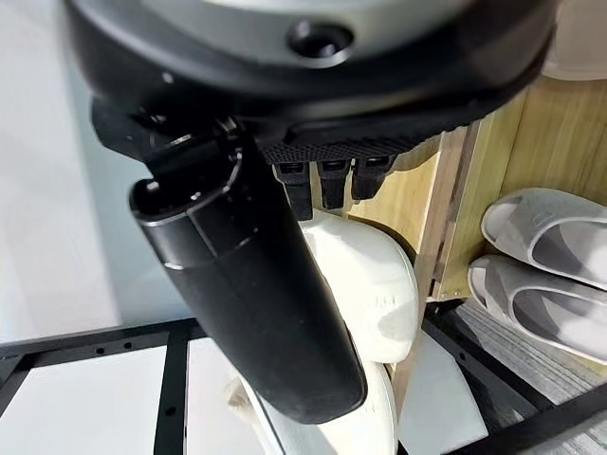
Looking at this photo, what's the depth of pixel (285, 306)? Reply in plain English.
=> It's roughly 7.0cm from the lens.
Range to pixel (226, 327)? Reply in plain English.
=> Pixel (226, 327) sits about 6.9cm away.
Give the depth of pixel (272, 396) relative to the camera. Reply in plain English.
=> Roughly 8.5cm from the viewpoint.
What distance separates pixel (378, 313) from the camera? Reply in plain English.
=> Somewhere near 15.8cm.
Which is the far one, pixel (305, 160) or pixel (584, 90)? Reply in plain English.
=> Pixel (584, 90).
For this image, determine the depth of pixel (471, 277). Reply in plain English.
=> It's 46.4cm away.
Quick check: how far is pixel (584, 90) from pixel (285, 306)? Reply in plain English.
=> 47.0cm or so.
